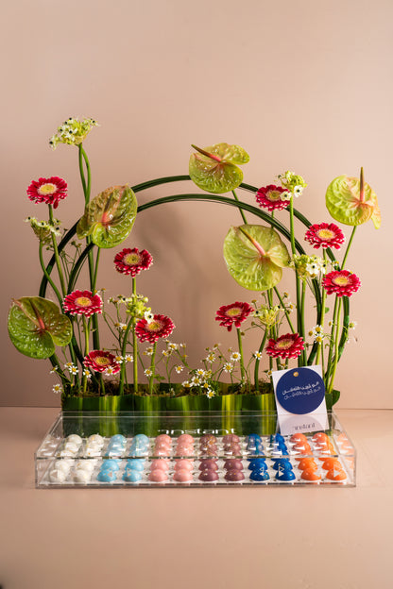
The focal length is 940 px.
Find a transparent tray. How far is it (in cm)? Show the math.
Location: (191, 451)
Endpoints: (38, 451), (355, 454)
Size in pixels = sqrt((355 - 38)^2 + (454 - 451)^2) = 317 px
Physical size ≈ 44.5 cm
Depth = focal length * physical size / size in pixels = 940 * 44.5 / 317 = 132.0 cm
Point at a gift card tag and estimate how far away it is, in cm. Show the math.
Location: (300, 399)
Endpoints: (296, 368), (304, 430)
Size in pixels = sqrt((304 - 296)^2 + (430 - 368)^2) = 63 px
Physical size ≈ 9.4 cm
Depth = focal length * physical size / size in pixels = 940 * 9.4 / 63 = 140.3 cm
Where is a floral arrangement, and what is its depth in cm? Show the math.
Location: (153, 328)
Endpoints: (14, 302), (351, 271)
Size in pixels = sqrt((351 - 14)^2 + (302 - 271)^2) = 338 px
Physical size ≈ 50.9 cm
Depth = focal length * physical size / size in pixels = 940 * 50.9 / 338 = 141.6 cm
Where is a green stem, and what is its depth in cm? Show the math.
Location: (135, 344)
Endpoints: (133, 277), (136, 392)
Size in pixels = sqrt((136 - 133)^2 + (392 - 277)^2) = 115 px
Physical size ≈ 17.4 cm
Depth = focal length * physical size / size in pixels = 940 * 17.4 / 115 = 142.2 cm
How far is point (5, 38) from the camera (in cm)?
156.1
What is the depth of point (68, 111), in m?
1.574
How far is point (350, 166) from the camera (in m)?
1.554
